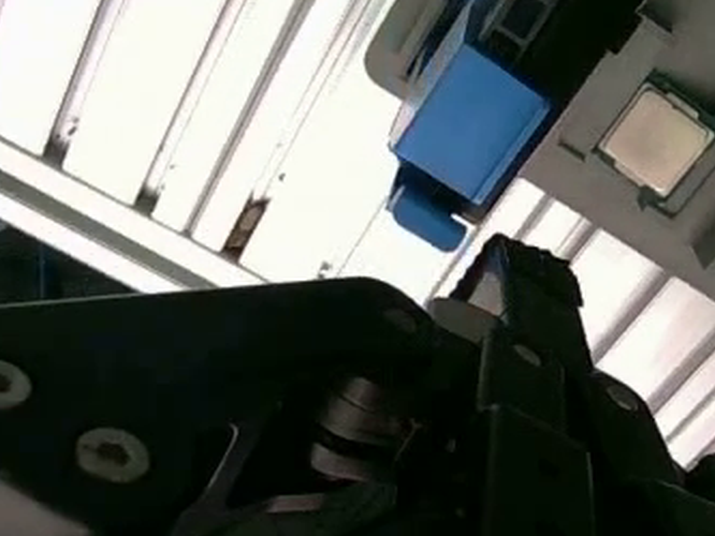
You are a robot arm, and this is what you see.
Compare the depth of the surface at column 643, row 52 and the surface at column 286, row 397. Which is farther?
1) the surface at column 286, row 397
2) the surface at column 643, row 52
Answer:
2
Estimate the distance that separates the surface at column 52, row 5 and the surface at column 602, row 262.
1) 45.9 cm
2) 23.7 cm
Answer:
2
The surface at column 260, row 157 is how far from the surface at column 424, row 254?
1) 7.8 cm
2) 4.1 cm
3) 2.2 cm
4) 14.6 cm
Answer:
1
Let me know the depth of the surface at column 424, row 254.
1) 59.1 cm
2) 36.6 cm
Answer:
2
the depth at the surface at column 260, row 157?
1) 35.8 cm
2) 19.1 cm
Answer:
1
